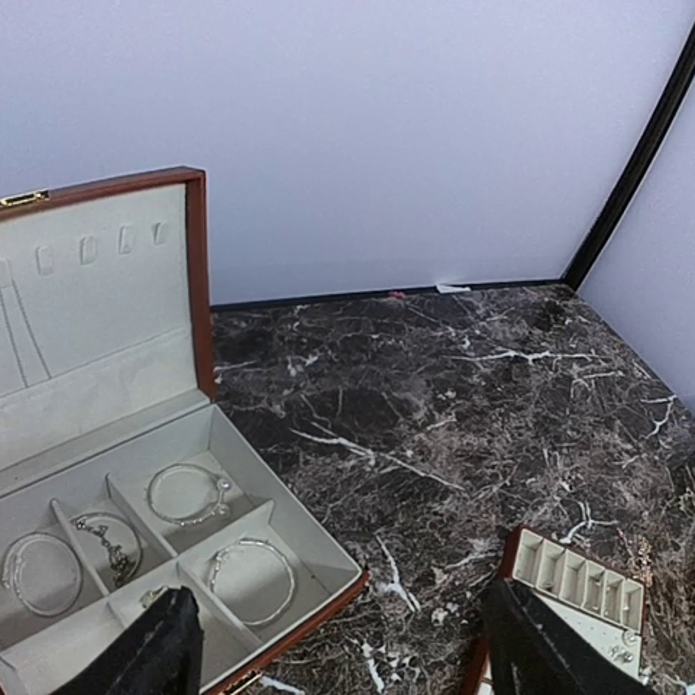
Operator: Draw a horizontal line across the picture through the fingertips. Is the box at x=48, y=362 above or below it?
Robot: Above
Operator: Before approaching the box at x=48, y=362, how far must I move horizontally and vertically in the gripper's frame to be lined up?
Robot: Left: 0.180 metres and down: 0.031 metres
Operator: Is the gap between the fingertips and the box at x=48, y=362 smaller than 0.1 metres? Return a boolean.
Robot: False
